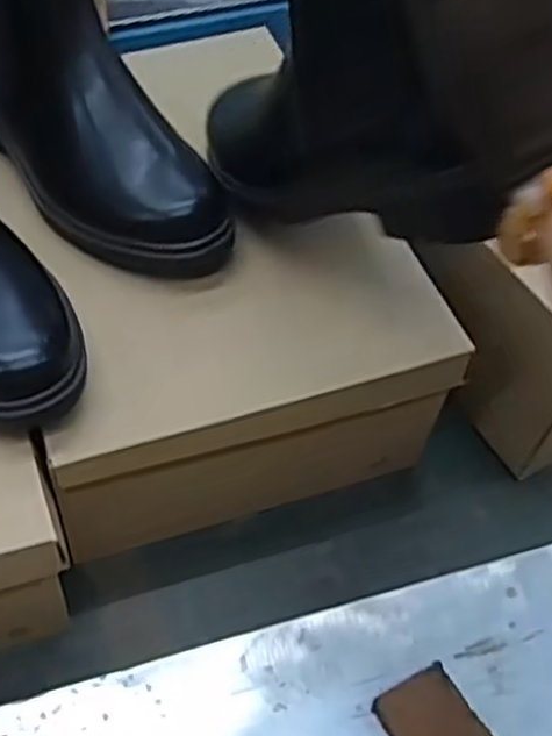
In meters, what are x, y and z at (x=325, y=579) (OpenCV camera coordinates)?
(0.033, 0.142, 0.568)

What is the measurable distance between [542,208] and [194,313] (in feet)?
0.805

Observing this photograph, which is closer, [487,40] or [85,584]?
[487,40]

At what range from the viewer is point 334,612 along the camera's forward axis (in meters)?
0.522

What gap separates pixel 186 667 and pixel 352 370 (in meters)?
0.203

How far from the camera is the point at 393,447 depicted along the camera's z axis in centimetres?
57.5

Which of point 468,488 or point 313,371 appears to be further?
point 468,488

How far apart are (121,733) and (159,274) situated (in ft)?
0.904

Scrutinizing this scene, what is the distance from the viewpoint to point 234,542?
1.876 feet

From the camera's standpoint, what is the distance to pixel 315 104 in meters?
0.462

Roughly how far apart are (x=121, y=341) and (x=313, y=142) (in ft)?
0.504

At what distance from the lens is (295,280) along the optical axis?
535mm

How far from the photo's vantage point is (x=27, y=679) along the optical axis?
0.496 metres

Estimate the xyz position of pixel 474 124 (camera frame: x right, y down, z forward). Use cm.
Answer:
(7.4, -9.0, 34.7)

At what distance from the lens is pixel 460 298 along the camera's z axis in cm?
64.4

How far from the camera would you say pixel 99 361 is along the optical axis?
49.6 cm

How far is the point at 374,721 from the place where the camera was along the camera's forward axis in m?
0.483

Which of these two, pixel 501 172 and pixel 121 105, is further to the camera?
pixel 121 105

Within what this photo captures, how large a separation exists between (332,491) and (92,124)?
282 mm

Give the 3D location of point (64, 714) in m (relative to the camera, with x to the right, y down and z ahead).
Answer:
(-0.122, 0.200, 0.467)

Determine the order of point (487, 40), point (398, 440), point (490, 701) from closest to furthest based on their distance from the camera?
point (487, 40) < point (490, 701) < point (398, 440)

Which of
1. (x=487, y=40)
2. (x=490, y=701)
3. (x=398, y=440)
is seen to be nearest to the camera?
(x=487, y=40)

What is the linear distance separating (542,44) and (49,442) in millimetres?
292
